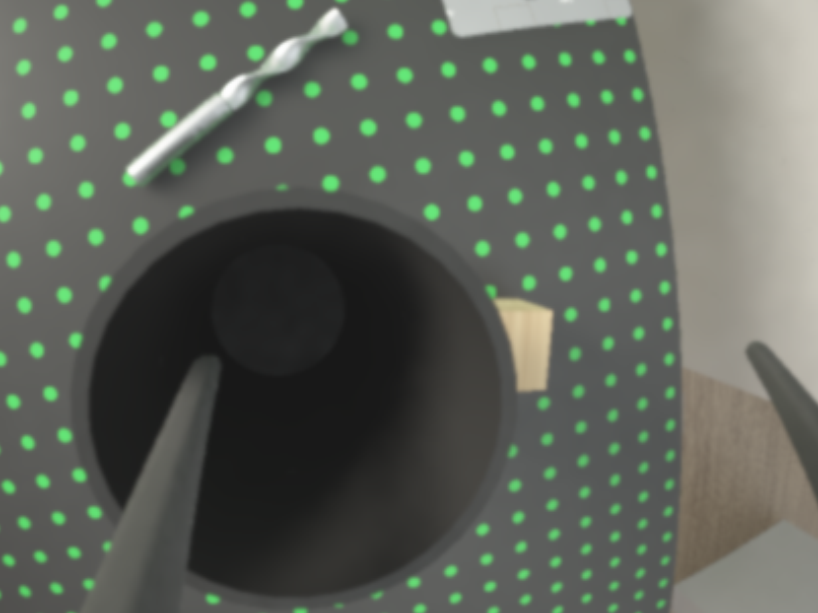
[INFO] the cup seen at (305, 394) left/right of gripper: left
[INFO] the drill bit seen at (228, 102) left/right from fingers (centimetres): 7.0 to the left
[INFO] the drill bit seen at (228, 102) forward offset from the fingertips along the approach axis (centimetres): 10.8
